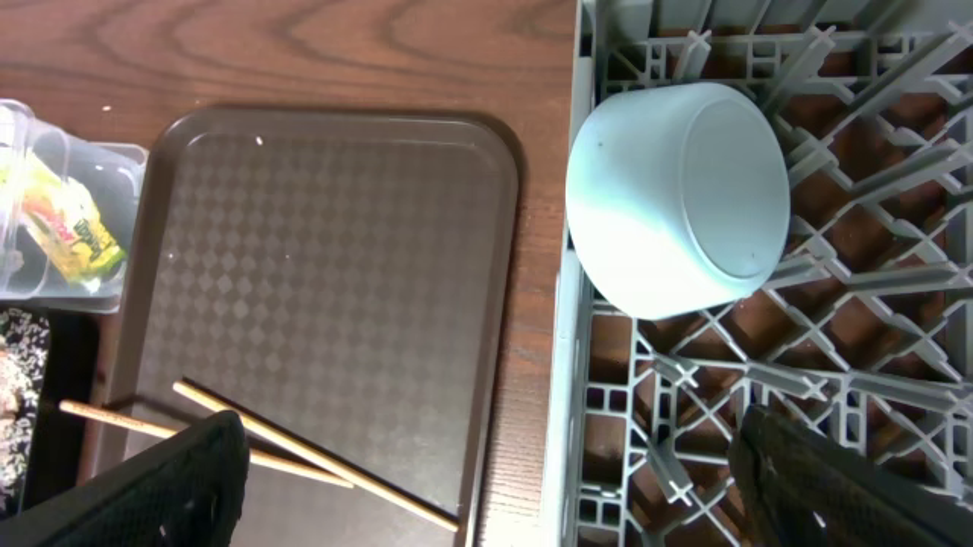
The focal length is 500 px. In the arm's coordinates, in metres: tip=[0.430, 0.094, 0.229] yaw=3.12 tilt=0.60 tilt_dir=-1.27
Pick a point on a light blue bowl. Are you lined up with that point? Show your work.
Light blue bowl: at (680, 199)
Where the gripper would land if lowered vertically: (546, 387)
Gap right in the image ≈ 0.058 m
Gap up in the image ≈ 0.079 m
Image right, in the arm's axes = (cos(yaw), sin(yaw)) = (cos(3.12), sin(3.12)) = (-1.000, 0.022)
Image up, in the arm's axes = (-sin(yaw), cos(yaw)) = (-0.022, -1.000)
Move = gap right * image right + gap up * image up = 0.058 * (-1.000, 0.022) + 0.079 * (-0.022, -1.000) = (-0.060, -0.078) m
Goal = tip + move = (0.430, 0.094) + (-0.060, -0.078) = (0.370, 0.016) m
Length of the move = sqrt((-0.060)^2 + (-0.078)^2) = 0.098 m
Lined up (within 0.02 m)? 0.098 >= 0.02, so no
